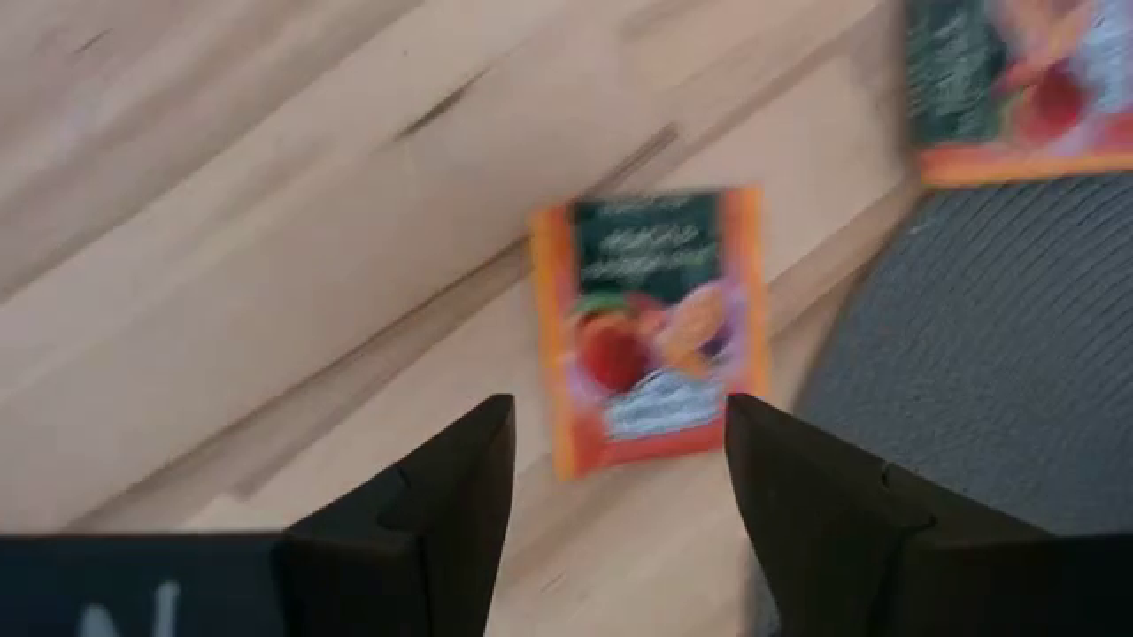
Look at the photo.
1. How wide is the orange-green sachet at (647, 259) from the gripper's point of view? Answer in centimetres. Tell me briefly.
Something like 6.4 centimetres.
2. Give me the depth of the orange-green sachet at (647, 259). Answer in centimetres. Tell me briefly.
That's 15.6 centimetres.
